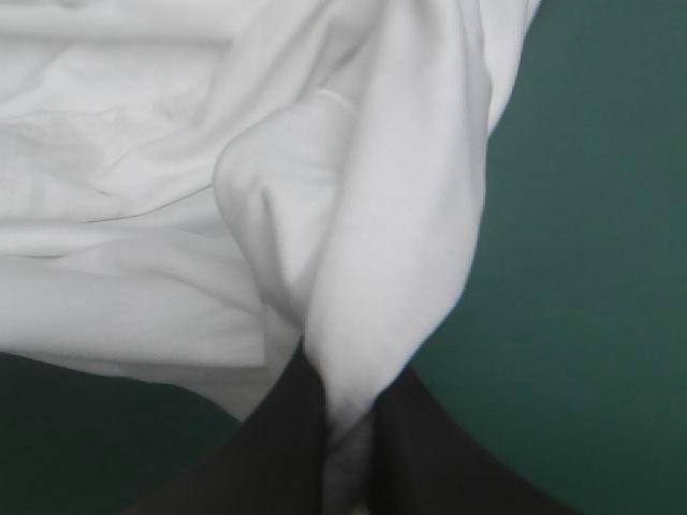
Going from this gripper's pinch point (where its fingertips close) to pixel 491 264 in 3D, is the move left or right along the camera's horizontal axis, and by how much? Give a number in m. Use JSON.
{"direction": "right", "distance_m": 0.071}

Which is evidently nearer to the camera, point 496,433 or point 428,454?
point 428,454

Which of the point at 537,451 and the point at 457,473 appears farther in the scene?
the point at 537,451

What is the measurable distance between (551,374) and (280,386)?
20.4cm

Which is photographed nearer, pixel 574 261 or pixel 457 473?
pixel 457 473

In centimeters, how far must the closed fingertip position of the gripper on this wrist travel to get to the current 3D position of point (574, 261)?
17.4

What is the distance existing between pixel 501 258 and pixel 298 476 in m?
0.21

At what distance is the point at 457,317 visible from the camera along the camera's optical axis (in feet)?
0.86

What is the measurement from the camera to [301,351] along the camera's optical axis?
4.27 inches

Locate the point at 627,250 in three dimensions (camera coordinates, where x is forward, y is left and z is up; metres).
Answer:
(0.253, -0.135, -0.009)

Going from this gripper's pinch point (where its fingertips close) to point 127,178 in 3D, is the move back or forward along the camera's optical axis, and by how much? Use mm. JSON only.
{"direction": "forward", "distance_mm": 118}

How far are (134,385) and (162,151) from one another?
0.12m

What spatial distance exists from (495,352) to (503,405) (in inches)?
1.02

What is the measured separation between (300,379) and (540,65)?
0.21 meters

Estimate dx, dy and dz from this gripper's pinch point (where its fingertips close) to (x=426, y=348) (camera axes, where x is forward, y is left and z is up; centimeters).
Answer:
(14.1, -4.1, -2.5)

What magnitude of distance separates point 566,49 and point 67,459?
32.1 cm

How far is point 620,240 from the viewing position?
25.3 centimetres

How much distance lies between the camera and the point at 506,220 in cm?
25.7

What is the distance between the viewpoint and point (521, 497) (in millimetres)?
63

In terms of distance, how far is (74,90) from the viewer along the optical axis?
246 mm

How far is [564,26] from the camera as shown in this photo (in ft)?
0.82

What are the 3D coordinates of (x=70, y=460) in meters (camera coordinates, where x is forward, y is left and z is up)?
(0.277, 0.141, -0.118)

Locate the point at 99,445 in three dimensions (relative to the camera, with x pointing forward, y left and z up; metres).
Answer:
(0.276, 0.125, -0.110)

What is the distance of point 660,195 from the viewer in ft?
0.82

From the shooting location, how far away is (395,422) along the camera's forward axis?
0.08 metres
